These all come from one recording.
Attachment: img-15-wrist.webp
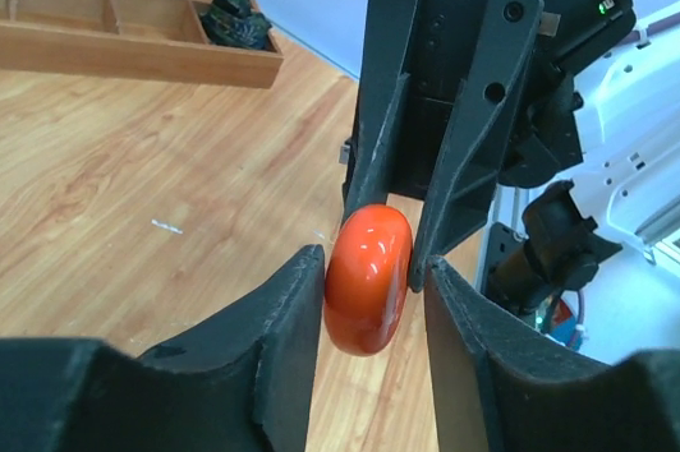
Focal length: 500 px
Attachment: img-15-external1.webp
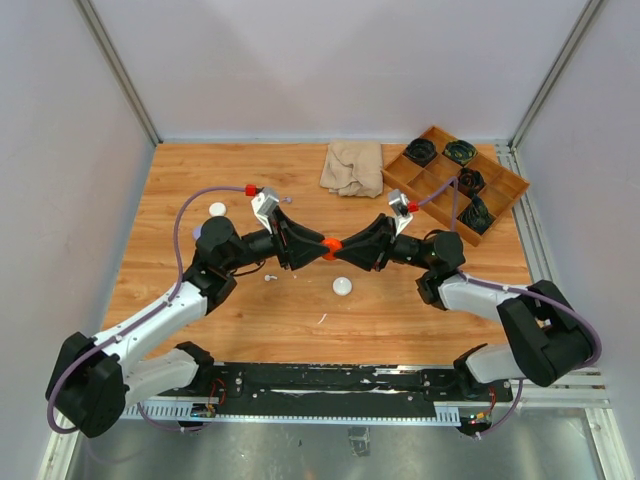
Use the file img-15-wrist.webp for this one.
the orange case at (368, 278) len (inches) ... 1.9
